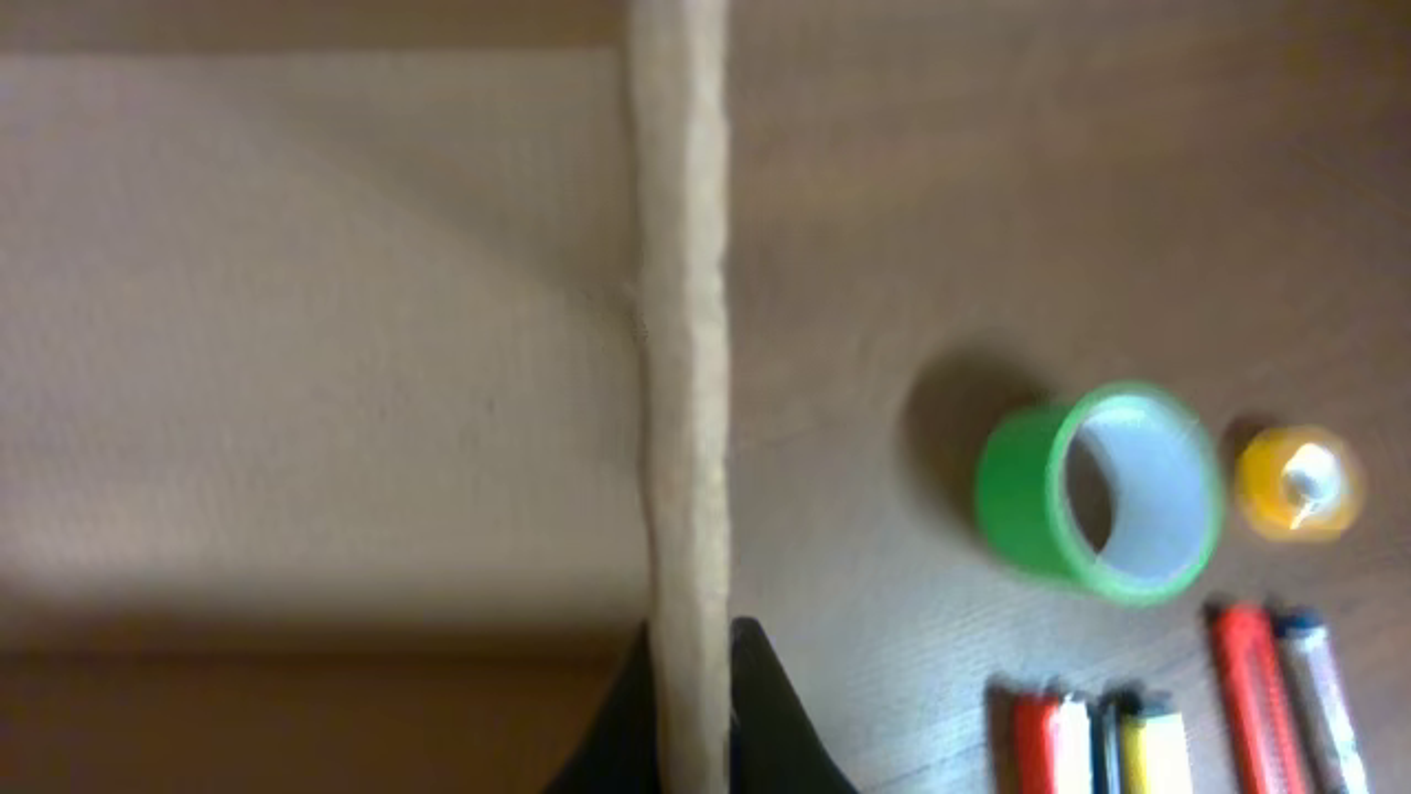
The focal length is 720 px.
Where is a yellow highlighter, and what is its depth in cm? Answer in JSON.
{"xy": [1154, 726], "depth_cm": 32.9}
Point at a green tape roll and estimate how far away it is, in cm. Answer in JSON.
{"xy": [1138, 431], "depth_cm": 33.1}
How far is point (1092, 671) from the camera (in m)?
0.34
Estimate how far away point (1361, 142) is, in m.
0.46
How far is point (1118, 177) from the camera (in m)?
0.40
